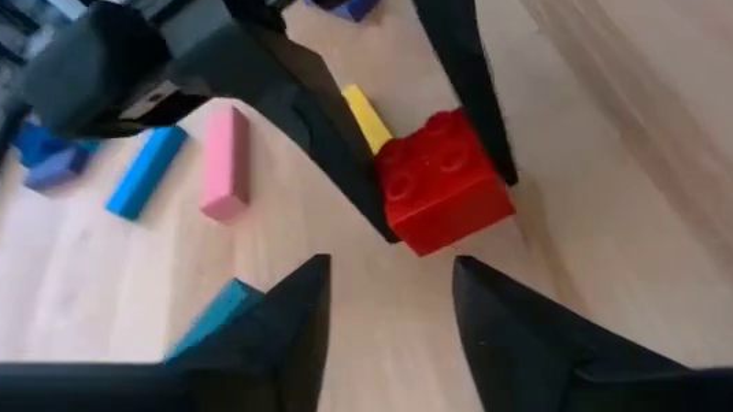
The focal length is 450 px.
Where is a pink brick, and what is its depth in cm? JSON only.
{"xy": [222, 200], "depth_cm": 25.1}
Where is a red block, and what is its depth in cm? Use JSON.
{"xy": [444, 192], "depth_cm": 11.6}
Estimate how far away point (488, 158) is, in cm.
11.7
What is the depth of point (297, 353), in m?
0.066
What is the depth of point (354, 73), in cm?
26.9
